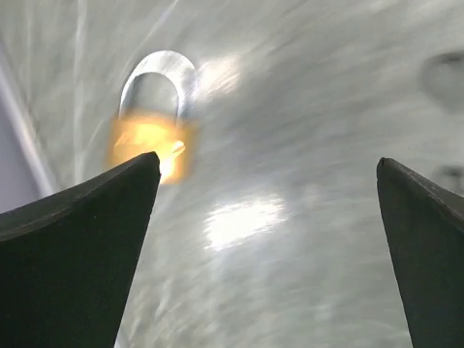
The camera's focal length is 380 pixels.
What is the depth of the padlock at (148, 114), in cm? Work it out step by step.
Physical size ~ 6.7 cm
Edges: (118, 110), (196, 121)
Size in pixels = sqrt((196 - 118)**2 + (121 - 110)**2) = 79 px
Distance = focal length * physical size / size in pixels = 380 * 6.7 / 79 = 32.2 cm
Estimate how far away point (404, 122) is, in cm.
34.7
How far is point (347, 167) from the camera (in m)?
0.35
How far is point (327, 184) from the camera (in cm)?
34.7
